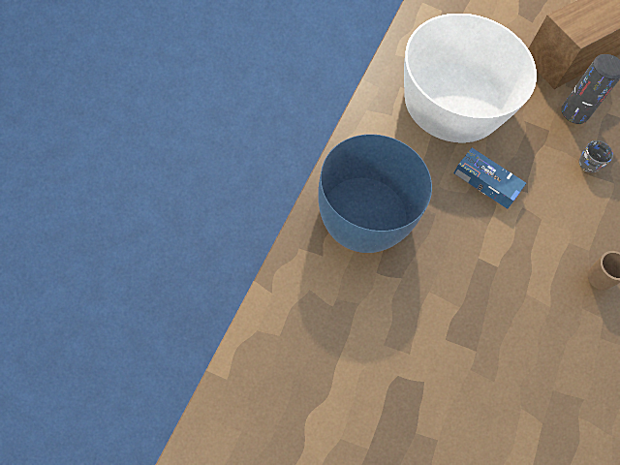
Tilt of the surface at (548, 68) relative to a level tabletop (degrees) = 90
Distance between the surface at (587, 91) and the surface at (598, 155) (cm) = 12
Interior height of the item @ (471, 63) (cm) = 10
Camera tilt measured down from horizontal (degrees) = 63
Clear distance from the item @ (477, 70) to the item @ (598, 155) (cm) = 14
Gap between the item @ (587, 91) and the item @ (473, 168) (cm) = 19
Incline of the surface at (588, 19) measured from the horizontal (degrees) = 0
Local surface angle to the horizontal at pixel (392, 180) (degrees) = 74
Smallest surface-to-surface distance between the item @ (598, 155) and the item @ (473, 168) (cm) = 13
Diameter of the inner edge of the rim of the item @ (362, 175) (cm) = 17
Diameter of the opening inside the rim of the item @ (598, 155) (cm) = 4
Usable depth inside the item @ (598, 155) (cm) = 4
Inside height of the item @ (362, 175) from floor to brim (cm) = 11
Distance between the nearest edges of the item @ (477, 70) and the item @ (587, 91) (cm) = 9
